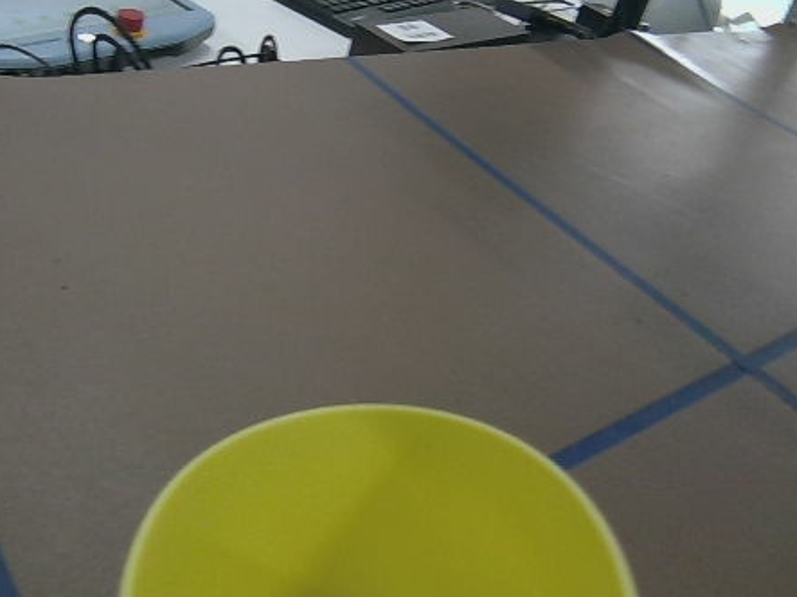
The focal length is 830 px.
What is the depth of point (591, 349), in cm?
45.1
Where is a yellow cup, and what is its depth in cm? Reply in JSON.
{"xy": [348, 524], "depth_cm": 16.0}
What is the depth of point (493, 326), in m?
0.449
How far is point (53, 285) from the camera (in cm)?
40.2
